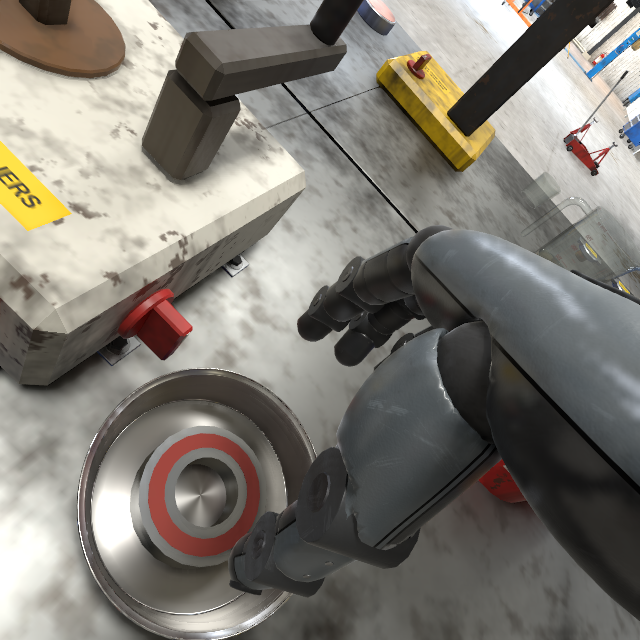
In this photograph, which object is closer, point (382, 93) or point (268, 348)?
point (268, 348)

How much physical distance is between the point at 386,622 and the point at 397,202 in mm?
511

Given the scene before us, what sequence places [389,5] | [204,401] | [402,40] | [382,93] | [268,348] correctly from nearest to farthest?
[204,401] < [268,348] < [382,93] < [402,40] < [389,5]

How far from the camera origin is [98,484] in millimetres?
252

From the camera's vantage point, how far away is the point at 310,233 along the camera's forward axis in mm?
492

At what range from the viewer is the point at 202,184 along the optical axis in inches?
11.86

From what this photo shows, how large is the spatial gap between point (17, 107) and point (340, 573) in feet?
1.192

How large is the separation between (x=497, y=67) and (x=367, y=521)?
0.832 metres

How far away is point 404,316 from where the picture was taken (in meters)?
0.194

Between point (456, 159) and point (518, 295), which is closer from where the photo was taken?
point (518, 295)

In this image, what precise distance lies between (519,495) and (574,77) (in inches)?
534.11

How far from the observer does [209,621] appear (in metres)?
0.240

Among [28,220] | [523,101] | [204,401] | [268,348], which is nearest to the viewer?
[28,220]

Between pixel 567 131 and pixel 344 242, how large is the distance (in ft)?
25.756

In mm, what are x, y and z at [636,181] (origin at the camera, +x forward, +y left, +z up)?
(8586, -6145, 2689)

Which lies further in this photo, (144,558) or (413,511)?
(144,558)

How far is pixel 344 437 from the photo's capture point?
9.8cm

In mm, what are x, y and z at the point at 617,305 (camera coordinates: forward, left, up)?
(73, -49, 2)

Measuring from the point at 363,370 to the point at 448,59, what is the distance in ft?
17.367

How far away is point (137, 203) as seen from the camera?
0.861 feet

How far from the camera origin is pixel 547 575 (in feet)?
1.484

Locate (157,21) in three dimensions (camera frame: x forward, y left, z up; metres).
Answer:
(0.359, 0.132, 0.243)

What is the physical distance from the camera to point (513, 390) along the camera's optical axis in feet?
0.232
